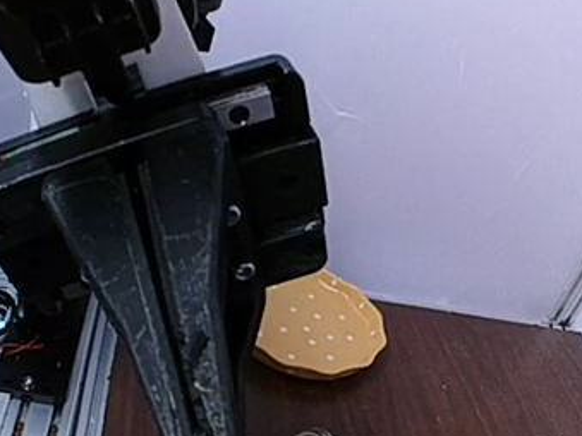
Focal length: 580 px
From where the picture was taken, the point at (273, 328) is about 62 centimetres away.
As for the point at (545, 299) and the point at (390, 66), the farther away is the point at (545, 299).
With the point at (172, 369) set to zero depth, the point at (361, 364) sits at 49 centimetres.
